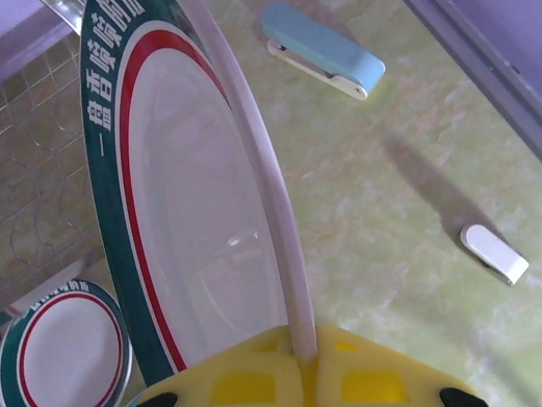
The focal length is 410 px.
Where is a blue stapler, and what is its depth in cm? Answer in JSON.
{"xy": [324, 50], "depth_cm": 43.5}
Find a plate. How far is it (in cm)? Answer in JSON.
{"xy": [188, 198], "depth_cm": 17.6}
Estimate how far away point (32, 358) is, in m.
0.481
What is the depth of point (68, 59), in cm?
54.7
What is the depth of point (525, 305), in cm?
37.7
